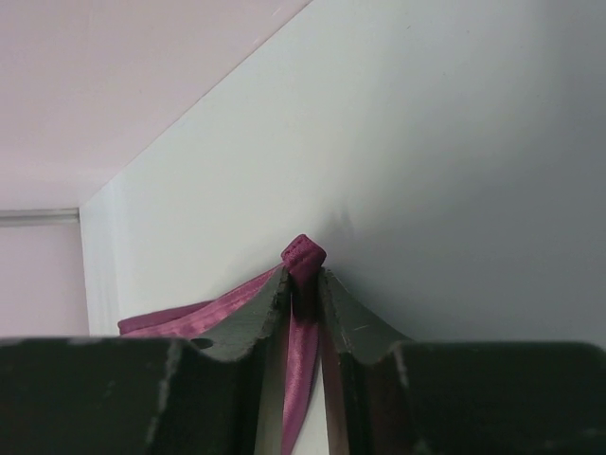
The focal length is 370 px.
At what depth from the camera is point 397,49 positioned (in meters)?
0.121

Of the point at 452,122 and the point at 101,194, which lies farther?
the point at 101,194

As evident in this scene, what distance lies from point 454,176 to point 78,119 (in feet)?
0.915

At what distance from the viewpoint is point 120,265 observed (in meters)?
0.482

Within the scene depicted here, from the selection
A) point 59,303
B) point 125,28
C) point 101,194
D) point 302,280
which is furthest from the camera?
point 59,303

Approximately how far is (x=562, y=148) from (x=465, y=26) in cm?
4.5

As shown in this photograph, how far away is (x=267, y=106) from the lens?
184mm

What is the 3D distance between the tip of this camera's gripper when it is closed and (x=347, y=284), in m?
0.018

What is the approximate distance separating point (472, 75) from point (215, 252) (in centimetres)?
19.0

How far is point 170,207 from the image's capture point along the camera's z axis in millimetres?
307

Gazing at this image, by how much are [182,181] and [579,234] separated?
0.255 metres

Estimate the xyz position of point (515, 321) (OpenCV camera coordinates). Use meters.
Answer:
(0.053, 0.023, 0.093)

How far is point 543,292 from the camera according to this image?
0.088 metres

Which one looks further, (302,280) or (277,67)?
(277,67)

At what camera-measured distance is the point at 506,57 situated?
0.310ft

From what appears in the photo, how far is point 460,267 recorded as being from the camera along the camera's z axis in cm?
10.5

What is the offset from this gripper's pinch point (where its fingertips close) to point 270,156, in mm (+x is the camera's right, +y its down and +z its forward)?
(-17, -53, 34)

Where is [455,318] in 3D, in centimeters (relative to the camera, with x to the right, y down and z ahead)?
(4.3, 2.5, 10.7)

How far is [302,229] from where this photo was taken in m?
0.168

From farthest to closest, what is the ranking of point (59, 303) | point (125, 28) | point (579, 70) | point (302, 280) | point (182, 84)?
point (59, 303) → point (182, 84) → point (125, 28) → point (302, 280) → point (579, 70)

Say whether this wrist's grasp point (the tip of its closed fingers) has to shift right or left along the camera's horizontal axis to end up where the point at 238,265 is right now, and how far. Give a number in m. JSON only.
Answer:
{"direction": "left", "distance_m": 0.041}

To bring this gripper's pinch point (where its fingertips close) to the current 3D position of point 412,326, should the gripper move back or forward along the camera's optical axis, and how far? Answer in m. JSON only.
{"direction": "back", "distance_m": 0.029}

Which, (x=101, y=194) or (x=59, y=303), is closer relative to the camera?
(x=101, y=194)

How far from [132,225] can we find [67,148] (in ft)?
0.345

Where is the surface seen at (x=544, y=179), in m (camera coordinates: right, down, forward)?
(0.057, -0.012, 0.087)

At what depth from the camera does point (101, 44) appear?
0.598ft

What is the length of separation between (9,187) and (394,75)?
1.788 feet
